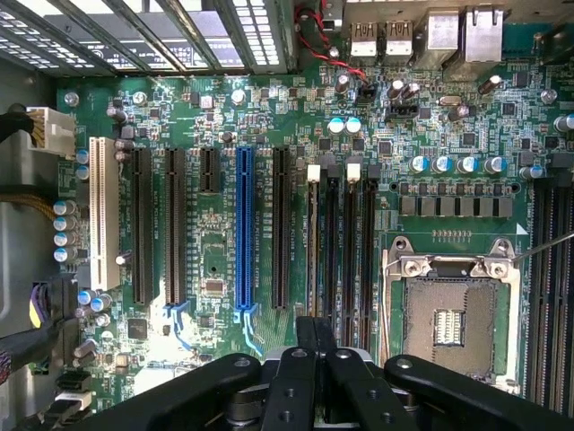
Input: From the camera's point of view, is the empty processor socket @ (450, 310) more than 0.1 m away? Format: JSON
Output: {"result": true}
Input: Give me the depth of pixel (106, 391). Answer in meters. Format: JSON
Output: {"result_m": 0.216}
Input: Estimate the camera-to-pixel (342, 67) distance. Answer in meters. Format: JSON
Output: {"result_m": 0.197}
